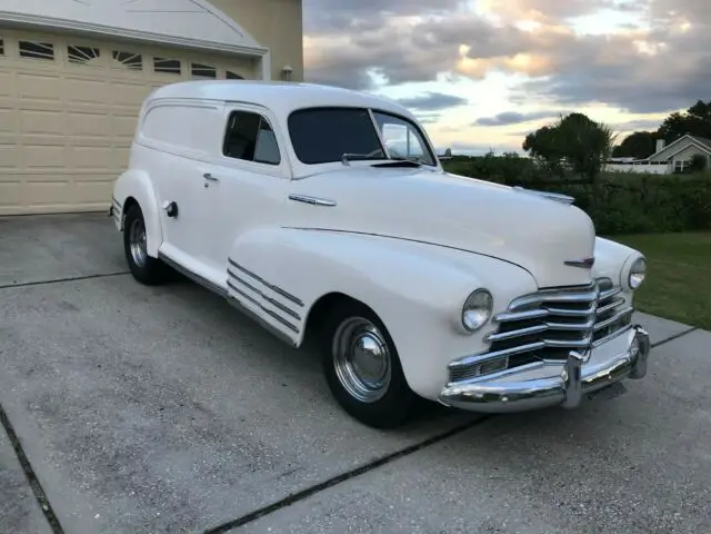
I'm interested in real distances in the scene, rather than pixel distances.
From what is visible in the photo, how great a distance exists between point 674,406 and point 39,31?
9764 mm

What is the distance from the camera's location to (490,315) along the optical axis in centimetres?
296

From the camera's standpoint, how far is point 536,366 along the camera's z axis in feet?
10.2

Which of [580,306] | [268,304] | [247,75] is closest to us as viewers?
[580,306]

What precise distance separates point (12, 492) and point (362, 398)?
1775 millimetres

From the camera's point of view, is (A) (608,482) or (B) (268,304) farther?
(B) (268,304)

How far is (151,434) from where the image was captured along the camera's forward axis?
3293 millimetres

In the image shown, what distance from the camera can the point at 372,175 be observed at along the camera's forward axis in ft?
13.2

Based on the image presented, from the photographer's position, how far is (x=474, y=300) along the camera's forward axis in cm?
293

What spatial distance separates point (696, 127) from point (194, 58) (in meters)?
71.7

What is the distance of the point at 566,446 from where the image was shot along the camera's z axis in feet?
11.1

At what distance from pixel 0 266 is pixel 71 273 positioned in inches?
33.1

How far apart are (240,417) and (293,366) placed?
82 centimetres

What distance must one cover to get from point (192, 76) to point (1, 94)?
303cm

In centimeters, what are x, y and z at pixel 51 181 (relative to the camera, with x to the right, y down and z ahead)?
(-487, -136, 980)

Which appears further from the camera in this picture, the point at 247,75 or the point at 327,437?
the point at 247,75

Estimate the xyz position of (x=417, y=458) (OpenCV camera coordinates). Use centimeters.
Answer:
(32, 100, 319)

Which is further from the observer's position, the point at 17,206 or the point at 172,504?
the point at 17,206

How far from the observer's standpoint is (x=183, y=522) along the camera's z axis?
8.57 feet

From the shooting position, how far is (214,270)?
479cm

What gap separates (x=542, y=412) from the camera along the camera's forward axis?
375cm

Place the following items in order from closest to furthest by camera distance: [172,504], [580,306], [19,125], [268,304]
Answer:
[172,504] < [580,306] < [268,304] < [19,125]

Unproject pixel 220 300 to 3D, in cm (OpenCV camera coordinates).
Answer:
(-126, 32, 570)
